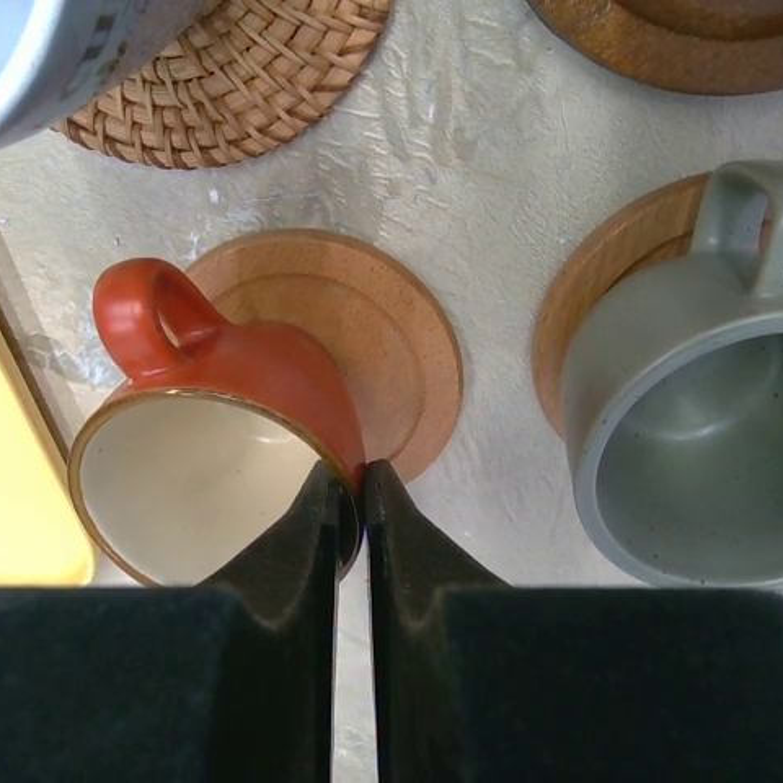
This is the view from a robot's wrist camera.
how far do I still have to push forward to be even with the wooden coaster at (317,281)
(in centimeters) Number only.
4.7

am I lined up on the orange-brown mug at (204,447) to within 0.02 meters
Nope.

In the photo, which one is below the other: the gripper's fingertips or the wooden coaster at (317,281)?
The gripper's fingertips.

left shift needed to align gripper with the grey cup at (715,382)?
Nope.

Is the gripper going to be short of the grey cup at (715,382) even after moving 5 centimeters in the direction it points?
Nope.

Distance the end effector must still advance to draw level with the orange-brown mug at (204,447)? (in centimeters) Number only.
1.4

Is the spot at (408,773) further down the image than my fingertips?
Yep.

